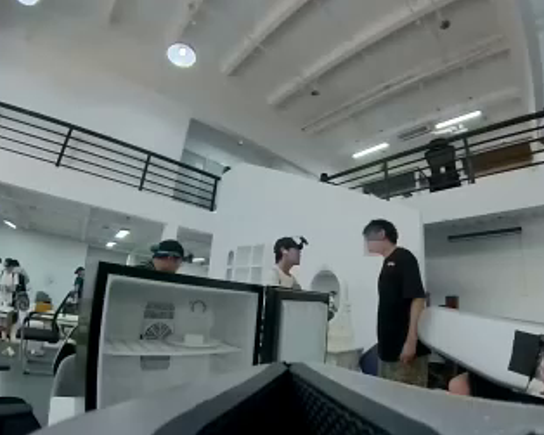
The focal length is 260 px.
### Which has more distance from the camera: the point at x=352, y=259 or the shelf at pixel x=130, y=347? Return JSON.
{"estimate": "point at x=352, y=259"}

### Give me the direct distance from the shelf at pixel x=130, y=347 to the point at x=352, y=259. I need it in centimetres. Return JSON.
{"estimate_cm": 234}

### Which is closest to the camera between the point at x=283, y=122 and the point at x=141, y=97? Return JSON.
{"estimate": "point at x=141, y=97"}

